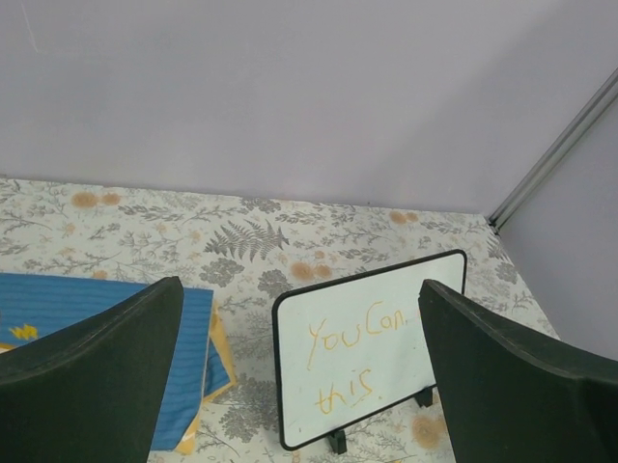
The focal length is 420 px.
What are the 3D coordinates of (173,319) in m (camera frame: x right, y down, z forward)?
(-0.045, 0.029, 0.138)

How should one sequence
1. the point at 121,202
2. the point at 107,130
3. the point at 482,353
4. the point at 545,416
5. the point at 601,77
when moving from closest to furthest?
the point at 545,416
the point at 482,353
the point at 107,130
the point at 121,202
the point at 601,77

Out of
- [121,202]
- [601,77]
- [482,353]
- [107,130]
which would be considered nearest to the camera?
[482,353]

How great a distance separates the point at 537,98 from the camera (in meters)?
0.781

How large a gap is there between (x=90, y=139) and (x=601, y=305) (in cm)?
96.9

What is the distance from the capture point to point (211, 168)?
75.5cm

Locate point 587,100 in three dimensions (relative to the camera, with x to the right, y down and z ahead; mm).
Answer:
(547, -257, 809)

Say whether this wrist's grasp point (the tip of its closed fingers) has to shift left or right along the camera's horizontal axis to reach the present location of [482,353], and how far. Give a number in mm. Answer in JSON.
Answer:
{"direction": "right", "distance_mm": 43}

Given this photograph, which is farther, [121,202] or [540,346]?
[121,202]

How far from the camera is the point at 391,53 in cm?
65.3

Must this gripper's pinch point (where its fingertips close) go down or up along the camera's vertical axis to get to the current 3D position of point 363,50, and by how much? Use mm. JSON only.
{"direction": "up", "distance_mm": 299}

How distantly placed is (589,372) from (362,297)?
435mm

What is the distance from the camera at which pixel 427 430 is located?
591 millimetres

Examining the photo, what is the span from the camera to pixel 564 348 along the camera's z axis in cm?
8.7

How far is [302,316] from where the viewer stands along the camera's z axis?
18.19 inches

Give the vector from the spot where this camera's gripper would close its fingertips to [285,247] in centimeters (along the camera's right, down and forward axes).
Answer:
(-4.1, 0.9, 60.6)

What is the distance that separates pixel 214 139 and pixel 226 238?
0.172 m

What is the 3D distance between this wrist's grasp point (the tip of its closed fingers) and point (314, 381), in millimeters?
379

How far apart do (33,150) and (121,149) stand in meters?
0.132

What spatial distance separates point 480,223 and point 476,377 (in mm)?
961

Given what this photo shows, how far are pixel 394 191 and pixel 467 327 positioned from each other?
2.664 ft

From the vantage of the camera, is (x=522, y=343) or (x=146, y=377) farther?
(x=146, y=377)

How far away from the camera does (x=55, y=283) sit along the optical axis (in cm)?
57.3

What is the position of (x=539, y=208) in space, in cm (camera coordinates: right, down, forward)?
(52.0, -5.1, 93.3)

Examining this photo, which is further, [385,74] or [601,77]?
[601,77]

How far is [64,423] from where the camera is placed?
75 millimetres

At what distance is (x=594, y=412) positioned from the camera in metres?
0.060
